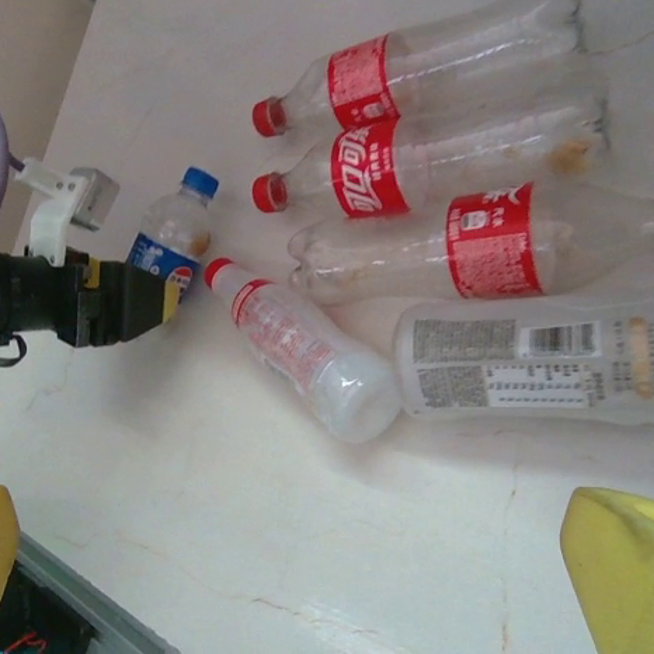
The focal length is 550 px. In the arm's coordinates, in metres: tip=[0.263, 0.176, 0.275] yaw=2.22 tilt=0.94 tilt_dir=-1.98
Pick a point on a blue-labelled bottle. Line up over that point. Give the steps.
Blue-labelled bottle: pixel (174, 246)
Where the gripper would land: (555, 504)
Error right in the image ~ -0.254 m
Error up in the image ~ 0.201 m
Image right, in the arm's axes = (cos(yaw), sin(yaw)) = (cos(2.22), sin(2.22)) = (-0.605, 0.797)
Image up, in the arm's axes = (-sin(yaw), cos(yaw)) = (-0.797, -0.605)
Move = error right * image right + error up * image up = -0.254 * (-0.605, 0.797) + 0.201 * (-0.797, -0.605) = (-0.007, -0.324) m
Goal = tip + move = (0.263, 0.176) + (-0.007, -0.324) = (0.256, -0.148) m
Distance to move = sqrt((-0.007)**2 + (-0.324)**2) = 0.324 m
Lined up already (within 0.02 m)? 0.324 >= 0.02, so no
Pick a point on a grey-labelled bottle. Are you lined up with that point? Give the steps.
Grey-labelled bottle: pixel (552, 361)
Where the gripper would land: (555, 504)
Error right in the image ~ 0.018 m
Error up in the image ~ 0.065 m
Image right, in the arm's axes = (cos(yaw), sin(yaw)) = (cos(2.22), sin(2.22)) = (-0.605, 0.797)
Image up, in the arm's axes = (-sin(yaw), cos(yaw)) = (-0.797, -0.605)
Move = error right * image right + error up * image up = 0.018 * (-0.605, 0.797) + 0.065 * (-0.797, -0.605) = (-0.063, -0.025) m
Goal = tip + move = (0.263, 0.176) + (-0.063, -0.025) = (0.200, 0.151) m
Distance to move = sqrt((-0.063)**2 + (-0.025)**2) = 0.068 m
Lined up (within 0.02 m)? 0.068 >= 0.02, so no
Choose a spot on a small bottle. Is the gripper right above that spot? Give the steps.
Small bottle: pixel (292, 351)
Where the gripper would land: (555, 504)
Error right in the image ~ -0.133 m
Error up in the image ~ 0.092 m
Image right, in the arm's axes = (cos(yaw), sin(yaw)) = (cos(2.22), sin(2.22)) = (-0.605, 0.797)
Image up, in the arm's axes = (-sin(yaw), cos(yaw)) = (-0.797, -0.605)
Move = error right * image right + error up * image up = -0.133 * (-0.605, 0.797) + 0.092 * (-0.797, -0.605) = (0.007, -0.162) m
Goal = tip + move = (0.263, 0.176) + (0.007, -0.162) = (0.270, 0.014) m
Distance to move = sqrt(0.007**2 + (-0.162)**2) = 0.162 m
Lined up (within 0.02 m)? 0.162 >= 0.02, so no
